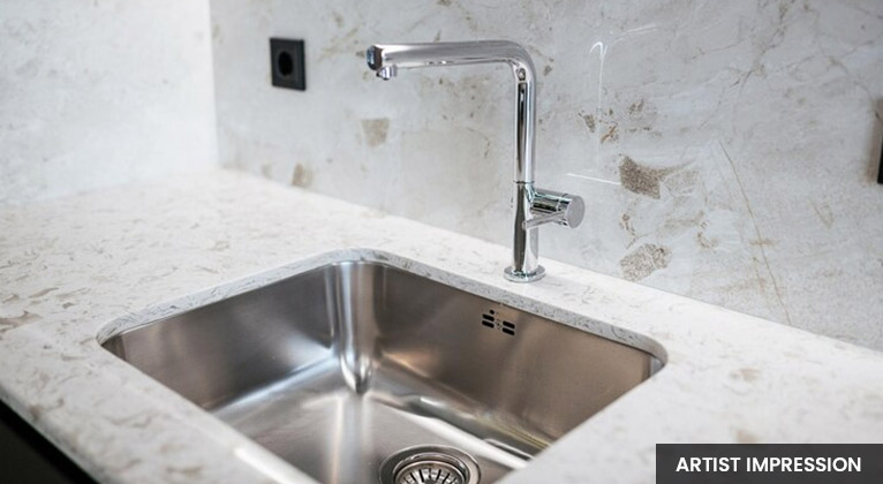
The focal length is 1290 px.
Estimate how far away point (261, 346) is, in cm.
166.9
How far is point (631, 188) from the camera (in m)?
1.581
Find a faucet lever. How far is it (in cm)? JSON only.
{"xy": [555, 209], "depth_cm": 155.3}
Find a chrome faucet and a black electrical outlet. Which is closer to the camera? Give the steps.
Chrome faucet: pixel (526, 126), depth ≈ 155.1 cm
Black electrical outlet: pixel (287, 63), depth ≈ 197.9 cm
Comparison: 155.1 < 197.9
Closer: chrome faucet
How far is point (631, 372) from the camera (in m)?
1.482
